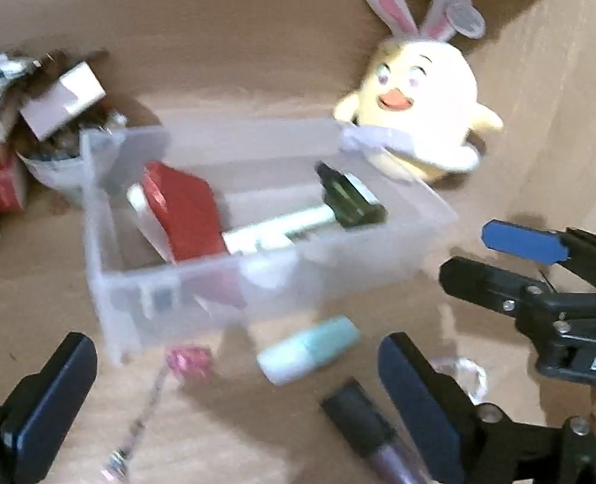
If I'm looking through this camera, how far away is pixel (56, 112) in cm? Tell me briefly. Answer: The range from the camera to pixel (56, 112) is 24.4 centimeters.
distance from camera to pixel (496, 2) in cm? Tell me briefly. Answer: The estimated depth of pixel (496, 2) from the camera is 33.9 centimeters.
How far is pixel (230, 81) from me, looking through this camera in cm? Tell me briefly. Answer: From the lens, pixel (230, 81) is about 38.8 centimeters away.
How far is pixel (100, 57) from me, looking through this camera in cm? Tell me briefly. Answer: Measured from the camera, pixel (100, 57) is 29.5 centimeters away.
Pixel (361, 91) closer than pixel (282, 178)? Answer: no
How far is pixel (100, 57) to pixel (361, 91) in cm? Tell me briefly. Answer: The distance from pixel (100, 57) to pixel (361, 91) is 31.1 centimeters.
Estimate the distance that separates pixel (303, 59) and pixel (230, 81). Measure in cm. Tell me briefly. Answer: The estimated distance from pixel (230, 81) to pixel (303, 59) is 9.7 centimeters.
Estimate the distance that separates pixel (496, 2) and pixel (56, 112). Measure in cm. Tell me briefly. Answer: Measured point to point, pixel (496, 2) and pixel (56, 112) are 51.1 centimeters apart.
